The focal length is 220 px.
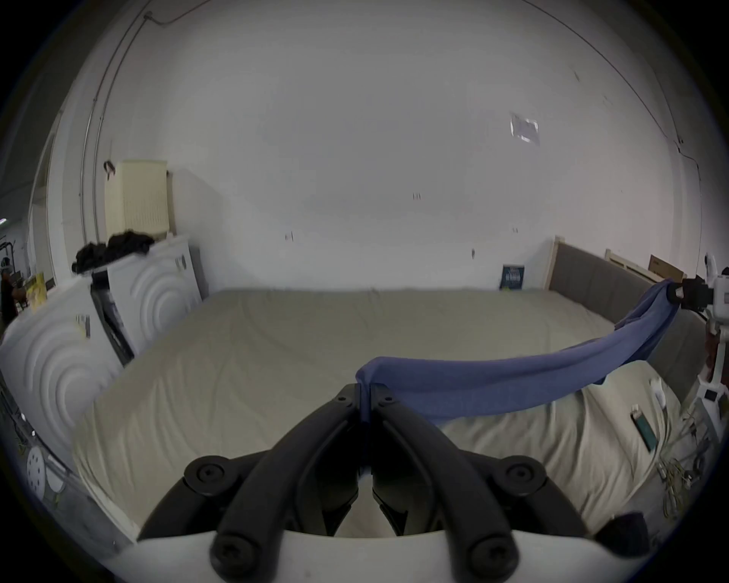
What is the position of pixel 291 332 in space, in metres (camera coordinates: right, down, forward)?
(-0.248, 0.136, 0.698)

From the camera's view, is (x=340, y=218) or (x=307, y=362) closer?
(x=307, y=362)

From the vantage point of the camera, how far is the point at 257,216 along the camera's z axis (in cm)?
102.3

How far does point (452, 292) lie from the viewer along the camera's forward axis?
103.1cm

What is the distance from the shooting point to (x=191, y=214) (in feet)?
3.262

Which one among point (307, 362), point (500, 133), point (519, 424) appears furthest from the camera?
point (500, 133)

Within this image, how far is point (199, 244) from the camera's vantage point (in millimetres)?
1071

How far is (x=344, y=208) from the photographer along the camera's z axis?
1014 mm

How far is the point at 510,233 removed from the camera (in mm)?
1038

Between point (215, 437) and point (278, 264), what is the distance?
94.8 cm

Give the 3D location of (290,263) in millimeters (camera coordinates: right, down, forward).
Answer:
(-401, -155, 1124)

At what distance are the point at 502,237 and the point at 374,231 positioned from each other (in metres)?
0.736

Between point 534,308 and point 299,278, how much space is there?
1234 millimetres

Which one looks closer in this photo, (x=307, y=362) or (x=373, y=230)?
(x=307, y=362)

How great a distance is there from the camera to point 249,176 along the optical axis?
936 millimetres

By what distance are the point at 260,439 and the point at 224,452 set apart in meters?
0.086

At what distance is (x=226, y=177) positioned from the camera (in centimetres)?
92.6

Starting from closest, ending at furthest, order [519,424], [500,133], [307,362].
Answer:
[519,424] < [307,362] < [500,133]

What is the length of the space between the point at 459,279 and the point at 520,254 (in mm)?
447

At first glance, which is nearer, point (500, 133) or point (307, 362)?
point (307, 362)

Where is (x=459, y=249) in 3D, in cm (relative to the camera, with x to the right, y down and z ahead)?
(51.4, -23.1, 108.7)

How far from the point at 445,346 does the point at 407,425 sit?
0.615 meters

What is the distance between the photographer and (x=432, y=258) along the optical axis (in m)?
1.107
